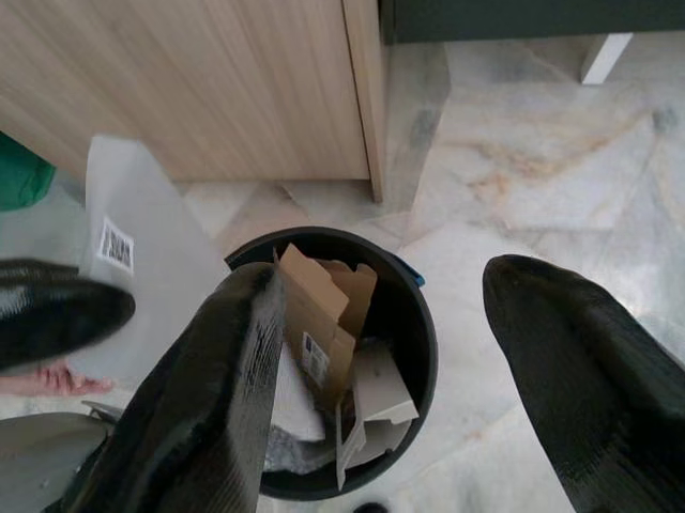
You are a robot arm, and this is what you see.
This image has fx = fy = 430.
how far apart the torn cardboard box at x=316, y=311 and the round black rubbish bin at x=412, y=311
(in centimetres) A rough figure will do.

11cm

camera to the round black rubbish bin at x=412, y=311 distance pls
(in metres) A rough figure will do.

0.49m

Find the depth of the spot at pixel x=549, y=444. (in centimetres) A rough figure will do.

8cm

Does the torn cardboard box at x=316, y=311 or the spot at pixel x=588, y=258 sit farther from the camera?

The spot at pixel x=588, y=258

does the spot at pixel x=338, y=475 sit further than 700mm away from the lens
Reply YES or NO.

NO

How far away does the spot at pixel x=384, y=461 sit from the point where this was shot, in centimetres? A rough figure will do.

41cm

